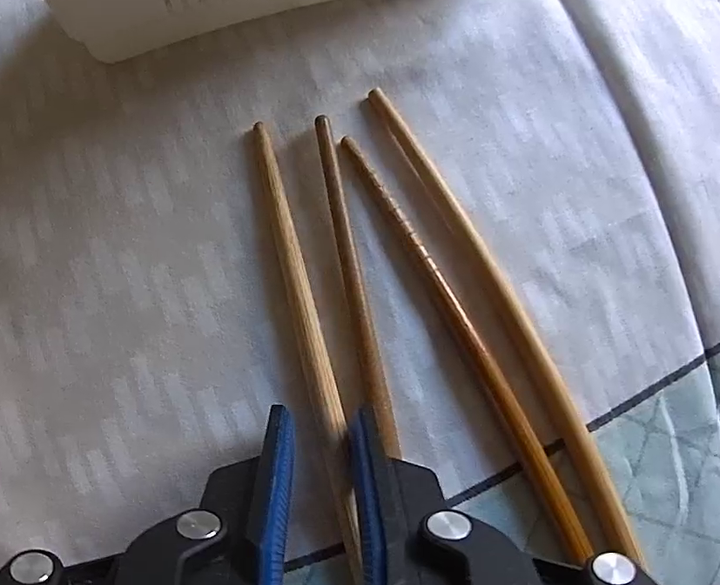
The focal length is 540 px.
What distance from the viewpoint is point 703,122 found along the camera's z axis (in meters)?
0.160

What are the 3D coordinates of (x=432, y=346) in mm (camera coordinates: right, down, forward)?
(19, 14, 138)

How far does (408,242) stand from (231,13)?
85 millimetres

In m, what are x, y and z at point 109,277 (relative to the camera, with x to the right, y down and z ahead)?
(-0.067, -0.004, 0.132)

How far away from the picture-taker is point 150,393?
12.9 centimetres

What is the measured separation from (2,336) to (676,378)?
0.200 metres

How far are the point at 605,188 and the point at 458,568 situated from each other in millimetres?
123

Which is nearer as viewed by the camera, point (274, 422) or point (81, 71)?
point (274, 422)

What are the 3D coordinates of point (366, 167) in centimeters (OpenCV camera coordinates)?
(0.2, -3.4, 14.2)

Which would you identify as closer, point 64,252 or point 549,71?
point 64,252

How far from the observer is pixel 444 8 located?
155mm

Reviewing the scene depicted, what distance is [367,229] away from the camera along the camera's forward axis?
141mm

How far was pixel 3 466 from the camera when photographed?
120 millimetres

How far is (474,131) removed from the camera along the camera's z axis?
0.149 metres

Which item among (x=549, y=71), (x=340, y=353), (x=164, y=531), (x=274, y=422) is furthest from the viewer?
(x=549, y=71)

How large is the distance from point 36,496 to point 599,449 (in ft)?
0.520

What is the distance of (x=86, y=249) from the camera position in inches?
5.21

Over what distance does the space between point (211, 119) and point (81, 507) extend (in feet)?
0.373

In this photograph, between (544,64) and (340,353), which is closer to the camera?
(340,353)

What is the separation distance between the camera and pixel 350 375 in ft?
0.443

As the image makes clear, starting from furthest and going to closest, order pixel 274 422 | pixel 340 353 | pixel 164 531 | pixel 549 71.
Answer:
1. pixel 549 71
2. pixel 340 353
3. pixel 274 422
4. pixel 164 531

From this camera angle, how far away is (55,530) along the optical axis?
11.9cm

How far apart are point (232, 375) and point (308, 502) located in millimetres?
38
